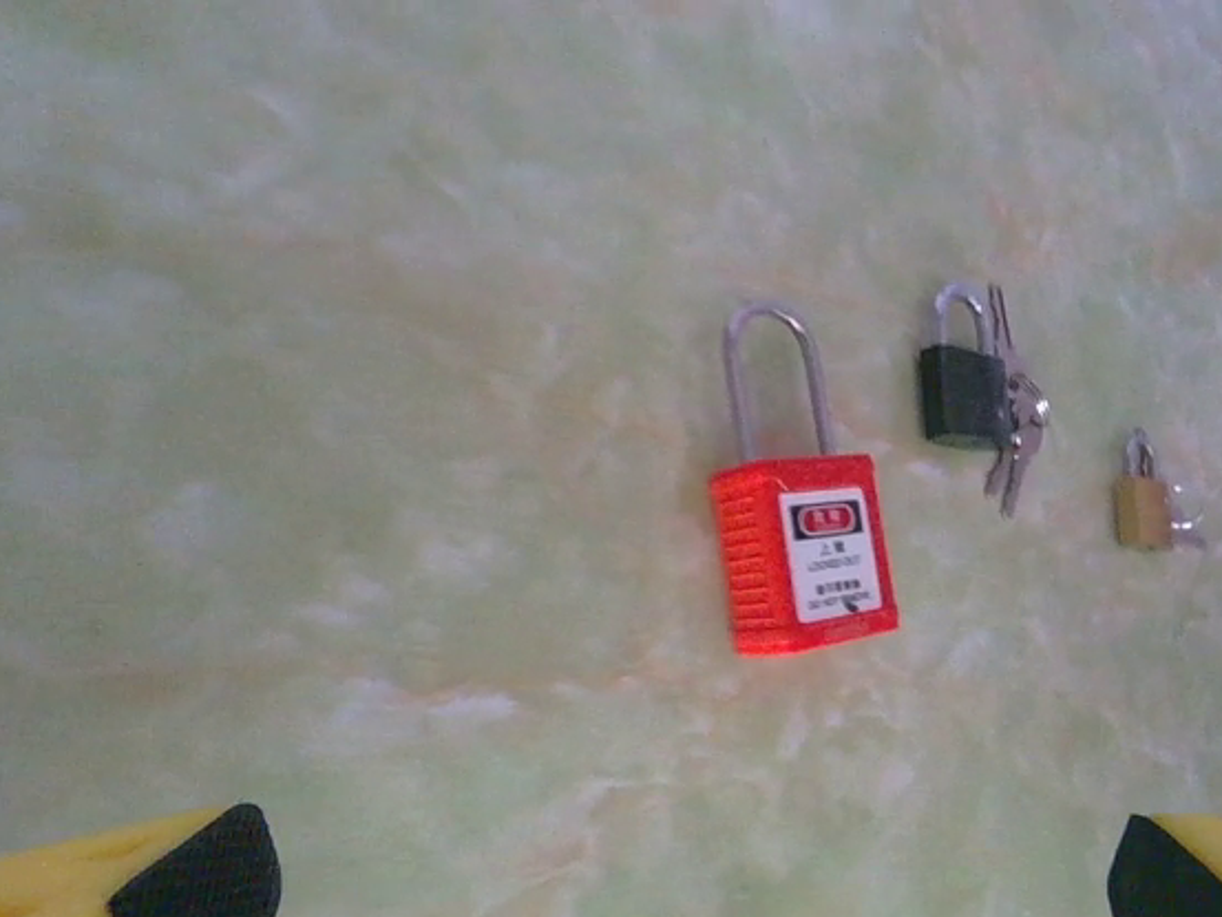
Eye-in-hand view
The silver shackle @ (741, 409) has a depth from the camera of 8.7 inches.
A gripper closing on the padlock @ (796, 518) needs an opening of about 1.6 inches.
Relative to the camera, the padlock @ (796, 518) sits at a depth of 8.0 inches.
